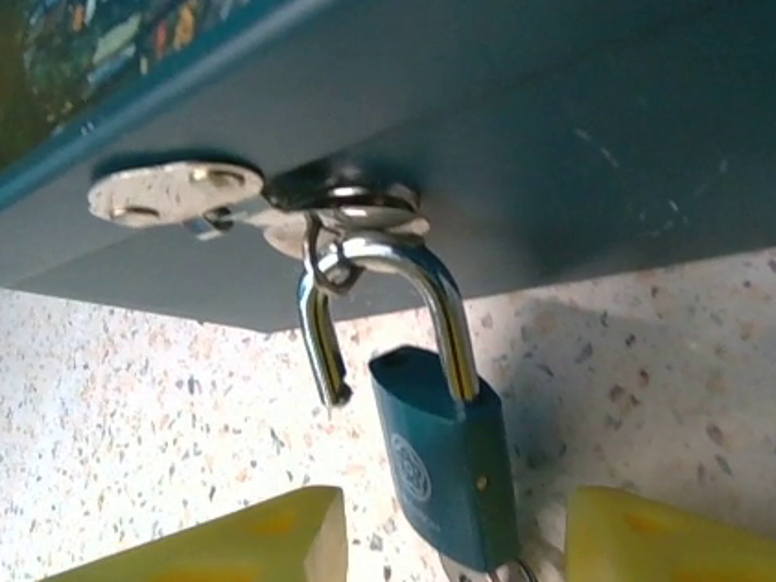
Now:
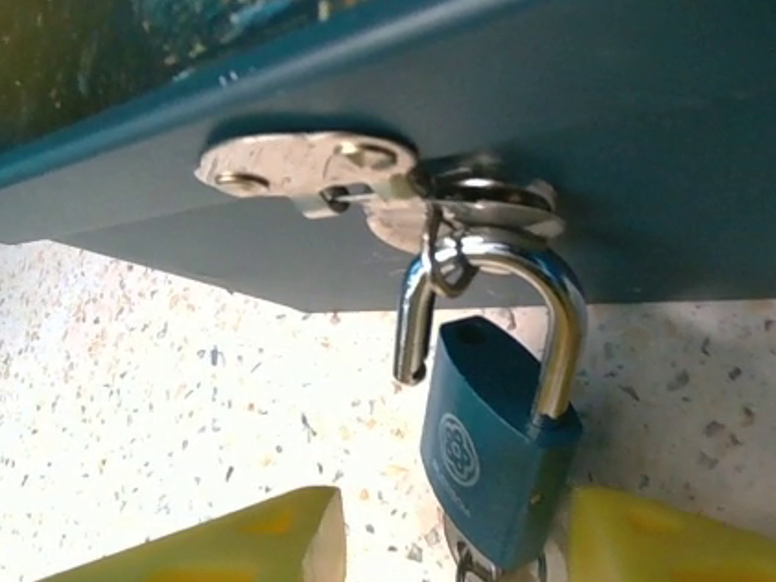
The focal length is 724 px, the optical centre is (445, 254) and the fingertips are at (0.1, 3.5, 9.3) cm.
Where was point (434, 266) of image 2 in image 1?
[317, 270]
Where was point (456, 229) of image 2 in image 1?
[339, 235]
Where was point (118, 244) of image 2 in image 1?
[69, 286]
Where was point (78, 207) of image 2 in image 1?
[13, 254]
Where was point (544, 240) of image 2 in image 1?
[416, 238]
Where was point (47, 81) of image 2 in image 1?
out of view
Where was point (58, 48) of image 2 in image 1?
out of view
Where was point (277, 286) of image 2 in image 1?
[227, 310]
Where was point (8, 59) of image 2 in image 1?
out of view
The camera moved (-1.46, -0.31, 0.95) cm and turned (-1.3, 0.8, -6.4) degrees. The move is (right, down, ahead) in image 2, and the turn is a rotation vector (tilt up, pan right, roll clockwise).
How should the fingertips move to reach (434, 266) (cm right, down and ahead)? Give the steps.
Match in image 1: (317, 270)
Lens distortion: small
Without the rotation = (317, 270) rotated by (1.3, -0.8, 6.4) degrees = (306, 239)
Parallax in x = 306 - 434 = -128 px
Pixels from centre = 306 - 445 = -139 px
Depth = (focal length * move right - pixels from centre * move ahead) / parallax = (724 * (-1.46) - (-139) * 0.95) / (-128) = (-1057.04 - (-132.05)) / (-128) = -924.99 / (-128) = 7.2 cm
Right of the camera = (x - centre x) * depth / focal length = (434 - 445) * 7.2 / 724 = -0.1 cm
Down from the camera = (y - centre y) * depth / focal length = (266 - 254) * 7.2 / 724 = 0.1 cm
Offset = (right, down, depth) - fingertips = (-0.1, 0.1, 7.2) - (0.1, 3.5, 9.3) = (-0.2, -3.4, -2.1) cm
Would the fingertips close on that exact spot? no
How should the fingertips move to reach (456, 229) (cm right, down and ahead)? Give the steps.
Match in image 1: (339, 235)
Lens distortion: small
Without the rotation = (339, 235) rotated by (1.3, -0.8, 6.4) degrees = (332, 206)
Parallax in x = 332 - 456 = -124 px
Pixels from centre = 332 - 445 = -113 px
Depth = (focal length * move right - pixels from centre * move ahead) / parallax = (724 * (-1.46) - (-113) * 0.95) / (-124) = (-1057.04 - (-107.35)) / (-124) = -949.69 / (-124) = 7.7 cm
Right of the camera = (x - centre x) * depth / focal length = (456 - 445) * 7.7 / 724 = 0.1 cm
Down from the camera = (y - centre y) * depth / focal length = (229 - 254) * 7.7 / 724 = -0.3 cm
Offset = (right, down, depth) - fingertips = (0.1, -0.3, 7.7) - (0.1, 3.5, 9.3) = (0.0, -3.8, -1.6) cm
Would the fingertips close on that exact spot? no
